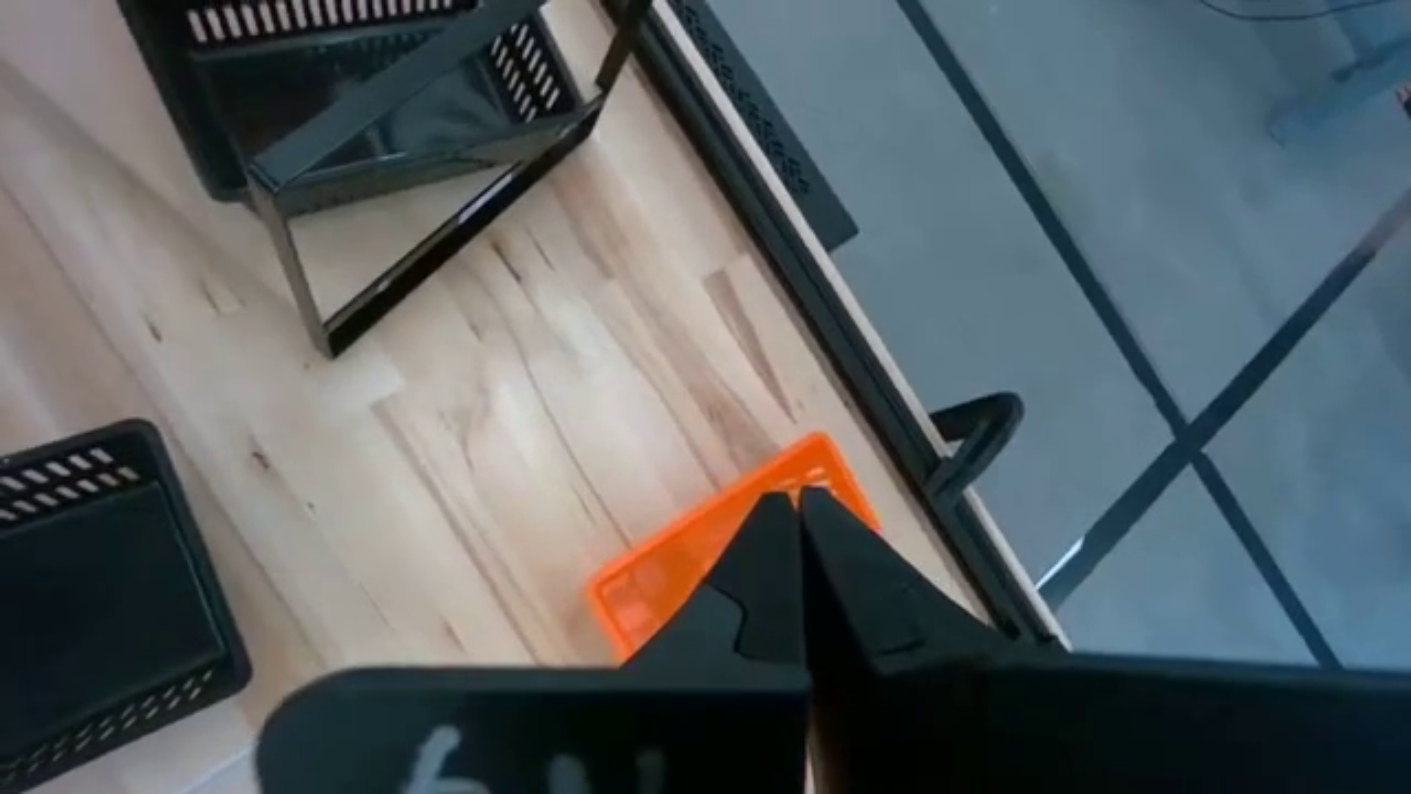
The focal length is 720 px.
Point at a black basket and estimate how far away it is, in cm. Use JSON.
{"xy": [124, 658], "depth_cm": 30.0}
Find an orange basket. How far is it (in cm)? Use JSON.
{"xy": [644, 583], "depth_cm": 38.7}
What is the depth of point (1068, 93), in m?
2.01
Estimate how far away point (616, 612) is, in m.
0.38
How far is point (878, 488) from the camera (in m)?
0.46
